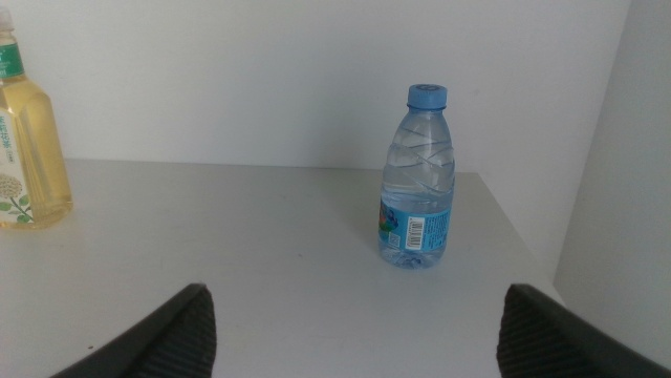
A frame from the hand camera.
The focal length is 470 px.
Centering the claw on the blue cap means moving it 7 cm right and 1 cm up.
The arm's lateral step to align the jaws with the bottle at pixel (417, 173) is 6 cm right.
The colourful label at pixel (413, 232) is located 31 cm from the end effector's fingertips.
The remaining forward travel before the fingers are even with the bottle at pixel (417, 173) is 29 cm.
The remaining forward travel before the fingers are even with the blue cap is 29 cm.
